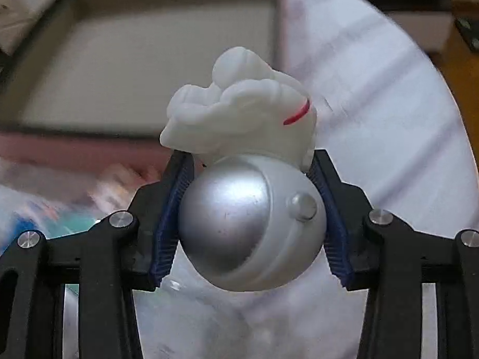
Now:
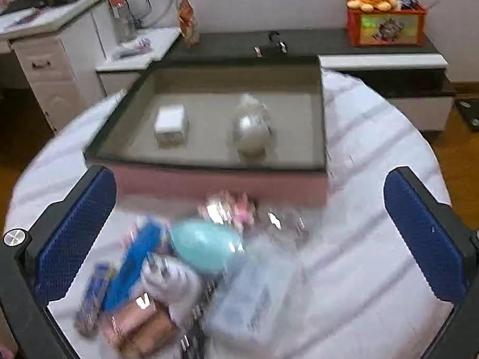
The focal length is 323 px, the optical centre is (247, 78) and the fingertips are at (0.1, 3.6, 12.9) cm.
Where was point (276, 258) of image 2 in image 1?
[173, 298]
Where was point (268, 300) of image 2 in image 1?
out of view
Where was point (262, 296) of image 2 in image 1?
out of view
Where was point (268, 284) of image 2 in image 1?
[166, 344]
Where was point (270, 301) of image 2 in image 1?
out of view
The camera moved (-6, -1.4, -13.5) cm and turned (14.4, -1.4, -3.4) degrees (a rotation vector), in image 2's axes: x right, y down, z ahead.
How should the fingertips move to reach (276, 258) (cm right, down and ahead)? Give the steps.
Match in image 1: (173, 298)
Lens distortion: noticeable, but triangulation still works here
With the camera's turn undone = (173, 298) rotated by (-14.4, 1.4, 3.4) degrees = (145, 436)
Disparity in y = 436 - 258 = 178 px
Pixels from centre = 436 - 78 = 358 px
Depth = (focal length · move down - pixels from centre · move ahead) / disparity = (323 · (-1.4) - 358 · (-13.5)) / 178 = (-452.2 - (-4833)) / 178 = 4380.8 / 178 = 24.6 cm
Right of the camera ≈ 2.5 cm
Down from the camera ≈ 15.6 cm
From the fingertips = (right, down, depth) - fingertips = (2.5, 15.6, 24.6) - (0.1, 3.6, 12.9) = (2.4, 12.0, 11.7) cm
Is that point where the fingertips would close? no
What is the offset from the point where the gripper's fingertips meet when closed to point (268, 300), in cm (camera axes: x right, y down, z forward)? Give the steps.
Match in image 1: out of view, so can't triangulate
Depth by eye ≈ 20.3 cm
Right of the camera ≈ 1.6 cm
Down from the camera ≈ 17.0 cm
From the fingertips = (right, down, depth) - fingertips = (1.6, 17.0, 20.3) - (0.1, 3.6, 12.9) = (1.5, 13.4, 7.4) cm
Is that point where the fingertips would close? no
